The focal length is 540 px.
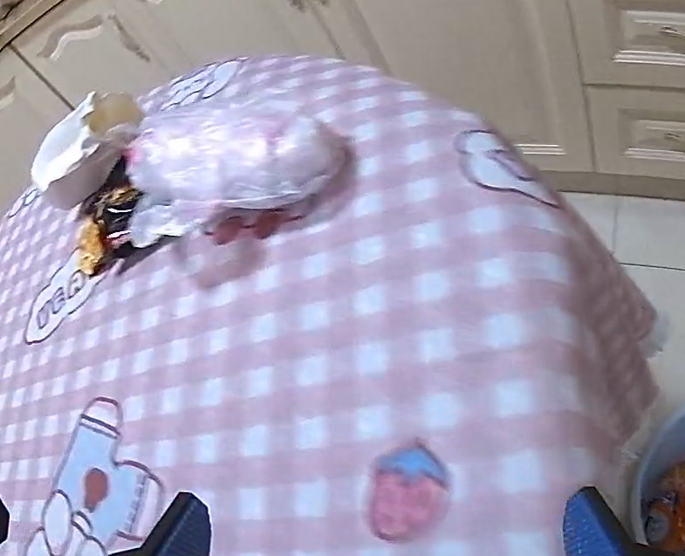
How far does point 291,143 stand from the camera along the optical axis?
233 millimetres

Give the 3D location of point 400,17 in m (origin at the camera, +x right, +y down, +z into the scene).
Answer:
(0.085, -0.424, 0.795)

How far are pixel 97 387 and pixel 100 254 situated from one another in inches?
3.38

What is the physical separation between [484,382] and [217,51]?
989 millimetres

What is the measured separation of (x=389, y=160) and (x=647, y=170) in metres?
0.84

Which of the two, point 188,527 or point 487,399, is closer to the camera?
point 188,527

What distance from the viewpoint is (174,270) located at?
0.893 ft

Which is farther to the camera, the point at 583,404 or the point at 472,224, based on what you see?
the point at 472,224

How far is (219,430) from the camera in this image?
20.5 centimetres

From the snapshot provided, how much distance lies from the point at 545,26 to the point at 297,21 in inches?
16.14

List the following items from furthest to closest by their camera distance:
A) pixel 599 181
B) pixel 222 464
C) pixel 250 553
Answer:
pixel 599 181
pixel 222 464
pixel 250 553

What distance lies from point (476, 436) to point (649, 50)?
76.0 centimetres

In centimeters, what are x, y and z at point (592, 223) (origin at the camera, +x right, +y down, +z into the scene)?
(48.5, -11.8, 97.5)

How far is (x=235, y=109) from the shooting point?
250 mm

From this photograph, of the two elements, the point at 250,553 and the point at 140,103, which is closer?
the point at 250,553

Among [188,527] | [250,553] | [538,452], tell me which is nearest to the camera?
[188,527]

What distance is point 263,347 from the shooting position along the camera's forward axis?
0.710 feet

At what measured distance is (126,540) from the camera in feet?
0.65

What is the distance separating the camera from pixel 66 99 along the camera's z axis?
123.6cm

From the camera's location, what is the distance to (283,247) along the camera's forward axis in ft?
0.80

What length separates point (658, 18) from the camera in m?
0.61

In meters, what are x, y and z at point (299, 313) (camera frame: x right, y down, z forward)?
(-0.017, 0.014, 0.217)

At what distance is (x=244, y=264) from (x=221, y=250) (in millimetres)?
21
